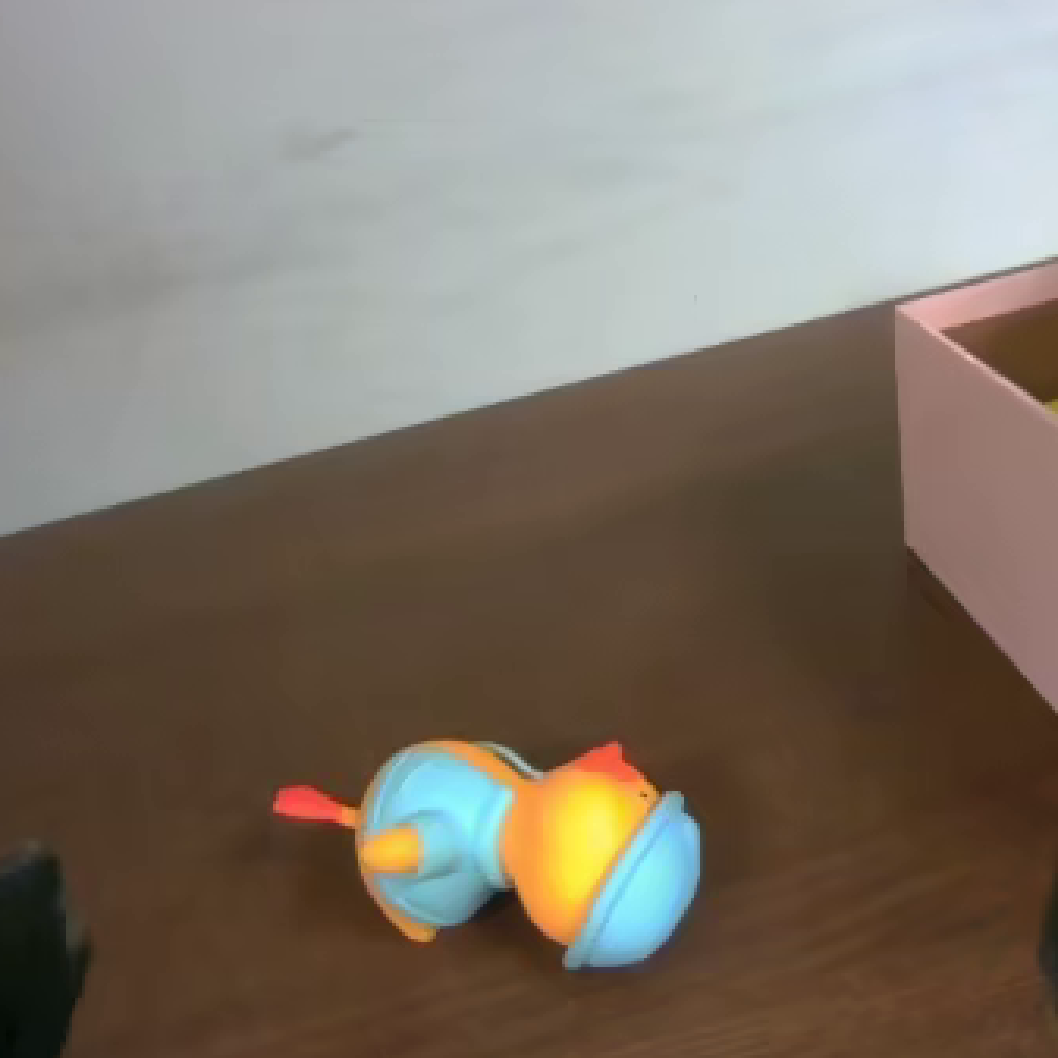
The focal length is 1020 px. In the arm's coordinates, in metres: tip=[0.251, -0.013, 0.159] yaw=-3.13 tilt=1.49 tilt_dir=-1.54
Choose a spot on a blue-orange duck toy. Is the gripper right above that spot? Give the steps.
Blue-orange duck toy: pixel (475, 827)
Where the gripper would land: below the image
Error right in the image ≈ -0.053 m
Error up in the image ≈ 0.134 m
Image right, in the arm's axes = (cos(yaw), sin(yaw)) = (cos(-3.13), sin(-3.13)) = (-1.000, -0.012)
Image up, in the arm's axes = (-sin(yaw), cos(yaw)) = (0.012, -1.000)
Move = error right × image right + error up × image up = -0.053 × (-1.000, -0.012) + 0.134 × (0.012, -1.000) = (0.055, -0.133) m
Target = tip + move = (0.251, -0.013) + (0.055, -0.133) = (0.306, -0.146) m
Length of the move = √(0.055² + (-0.133)²) = 0.144 m
Lined up (within 0.02 m)? 0.144 ≥ 0.02, so no
